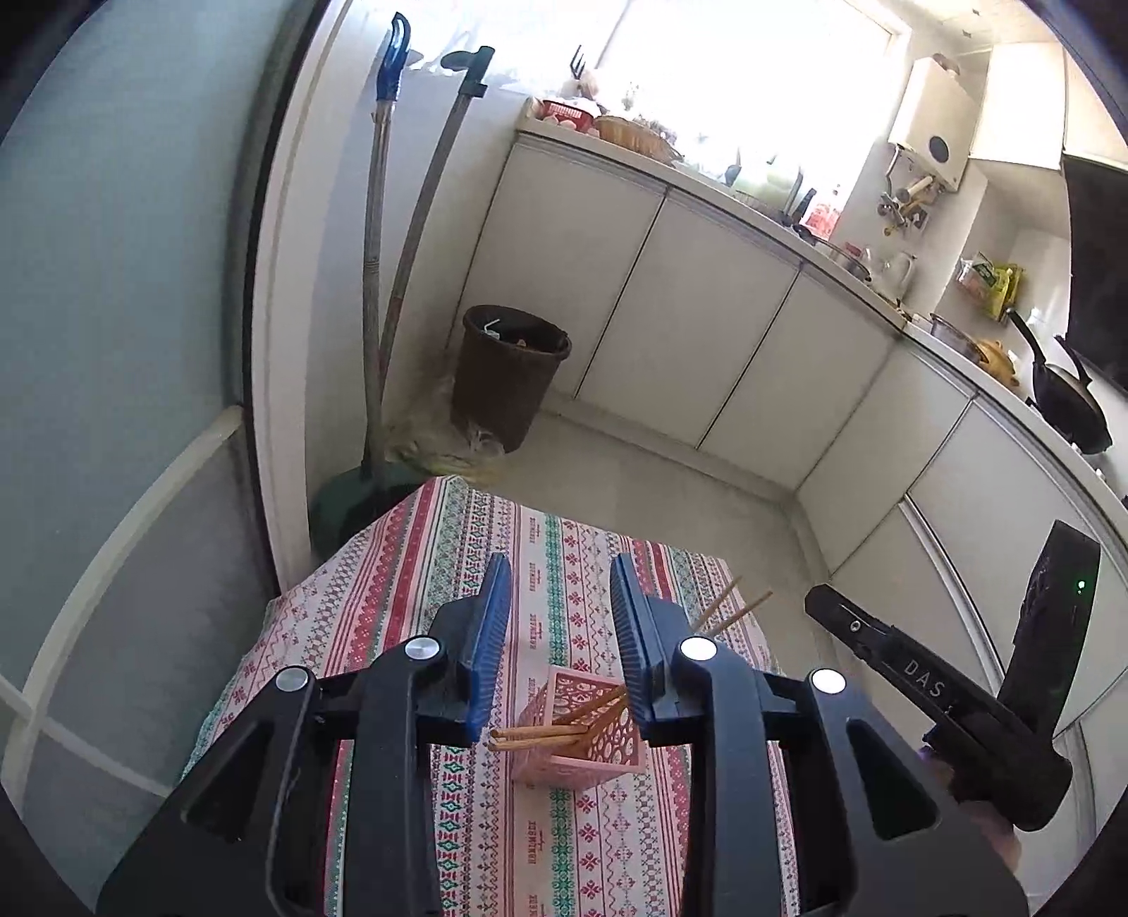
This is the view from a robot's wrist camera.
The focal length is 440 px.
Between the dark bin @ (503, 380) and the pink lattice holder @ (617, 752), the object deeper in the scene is the dark bin.
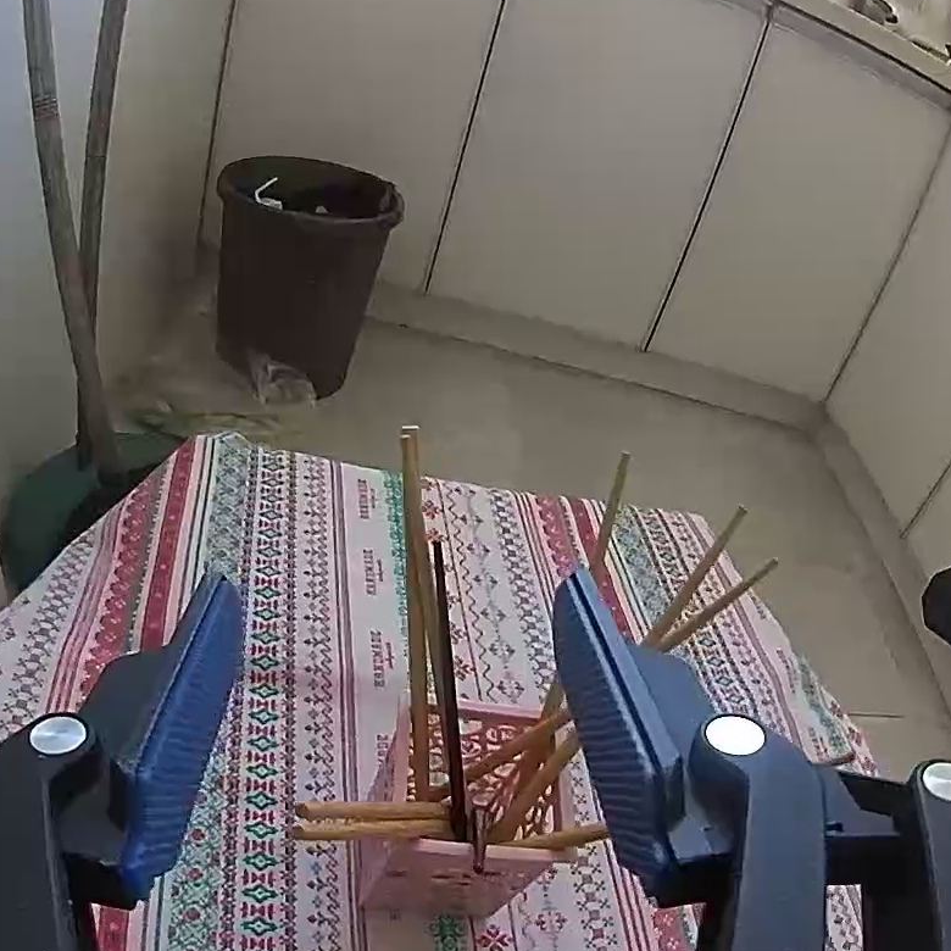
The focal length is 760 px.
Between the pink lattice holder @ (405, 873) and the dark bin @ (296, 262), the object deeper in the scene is the dark bin.
